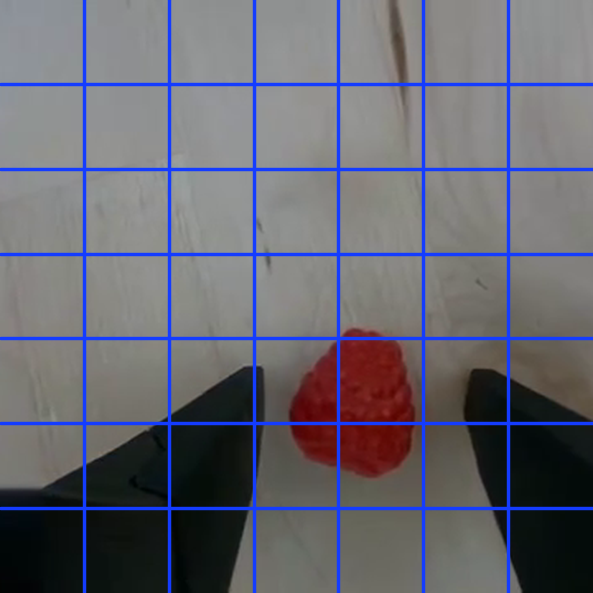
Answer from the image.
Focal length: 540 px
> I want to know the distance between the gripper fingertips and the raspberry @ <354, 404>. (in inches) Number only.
0.6
